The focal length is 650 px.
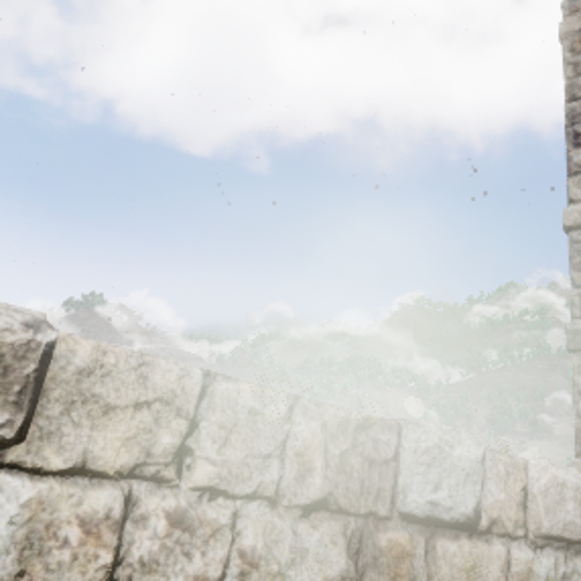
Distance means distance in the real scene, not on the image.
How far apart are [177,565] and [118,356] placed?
0.77m

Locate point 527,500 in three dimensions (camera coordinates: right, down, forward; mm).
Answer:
(1419, 1211, 3925)

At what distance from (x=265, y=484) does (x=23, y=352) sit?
1.11 metres

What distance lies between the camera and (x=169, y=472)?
2.62 m

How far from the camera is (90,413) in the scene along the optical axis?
97.4 inches

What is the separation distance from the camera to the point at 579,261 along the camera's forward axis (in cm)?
662

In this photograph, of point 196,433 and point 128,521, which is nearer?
point 128,521

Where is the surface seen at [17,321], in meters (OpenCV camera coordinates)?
(-0.87, 0.08, 2.32)

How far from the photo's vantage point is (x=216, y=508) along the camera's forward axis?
2.72 m

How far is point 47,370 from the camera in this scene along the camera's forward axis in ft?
7.87

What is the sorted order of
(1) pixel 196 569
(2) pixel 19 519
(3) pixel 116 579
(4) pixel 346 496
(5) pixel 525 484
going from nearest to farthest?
1. (2) pixel 19 519
2. (3) pixel 116 579
3. (1) pixel 196 569
4. (4) pixel 346 496
5. (5) pixel 525 484

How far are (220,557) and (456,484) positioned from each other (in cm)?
136

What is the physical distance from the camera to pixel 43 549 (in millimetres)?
2350

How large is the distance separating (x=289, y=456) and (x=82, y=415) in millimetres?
907

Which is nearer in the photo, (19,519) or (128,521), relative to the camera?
(19,519)

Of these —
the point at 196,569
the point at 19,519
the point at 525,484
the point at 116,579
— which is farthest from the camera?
the point at 525,484

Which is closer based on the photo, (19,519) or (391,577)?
(19,519)

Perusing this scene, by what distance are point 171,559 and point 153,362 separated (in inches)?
27.1

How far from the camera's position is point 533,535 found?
3.91m

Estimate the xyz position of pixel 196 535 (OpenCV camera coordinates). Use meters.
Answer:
(-0.32, 0.87, 2.66)

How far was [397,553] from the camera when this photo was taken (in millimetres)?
3249

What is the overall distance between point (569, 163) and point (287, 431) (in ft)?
18.3

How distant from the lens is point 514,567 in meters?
3.76
